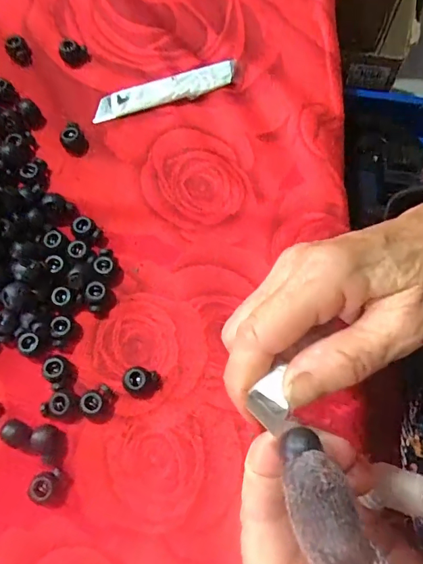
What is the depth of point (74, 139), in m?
0.28
